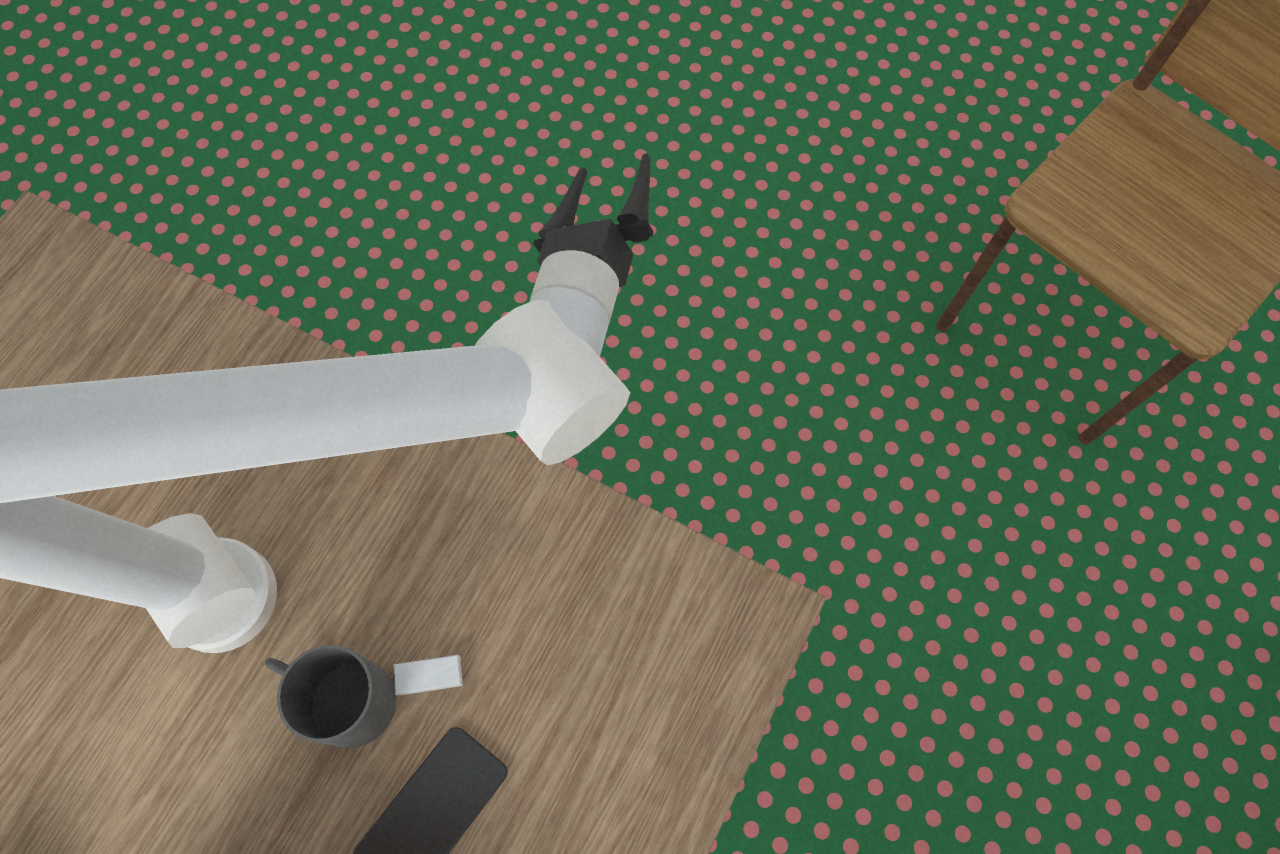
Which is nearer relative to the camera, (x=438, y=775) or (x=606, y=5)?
(x=438, y=775)

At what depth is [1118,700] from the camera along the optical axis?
189.2 cm

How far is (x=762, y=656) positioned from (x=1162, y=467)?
141.3 centimetres

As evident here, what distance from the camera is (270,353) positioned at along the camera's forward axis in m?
1.160

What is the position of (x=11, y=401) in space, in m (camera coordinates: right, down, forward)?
(-0.375, -0.015, 0.588)

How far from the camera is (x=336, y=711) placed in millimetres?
1013

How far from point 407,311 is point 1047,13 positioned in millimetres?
1765

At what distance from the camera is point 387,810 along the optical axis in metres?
0.976

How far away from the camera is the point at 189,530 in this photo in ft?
3.150

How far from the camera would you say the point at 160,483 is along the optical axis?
3.615 feet

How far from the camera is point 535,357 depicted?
0.744m

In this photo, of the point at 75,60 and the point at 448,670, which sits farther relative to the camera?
the point at 75,60

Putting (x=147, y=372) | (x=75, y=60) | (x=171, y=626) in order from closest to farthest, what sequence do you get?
(x=171, y=626) < (x=147, y=372) < (x=75, y=60)

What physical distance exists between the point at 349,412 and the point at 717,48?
6.674 ft

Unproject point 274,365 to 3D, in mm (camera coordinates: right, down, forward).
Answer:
(-251, -42, 678)

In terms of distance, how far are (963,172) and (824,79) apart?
0.410m

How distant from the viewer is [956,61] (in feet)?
7.994

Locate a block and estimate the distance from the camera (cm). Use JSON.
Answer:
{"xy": [427, 675], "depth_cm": 101.6}
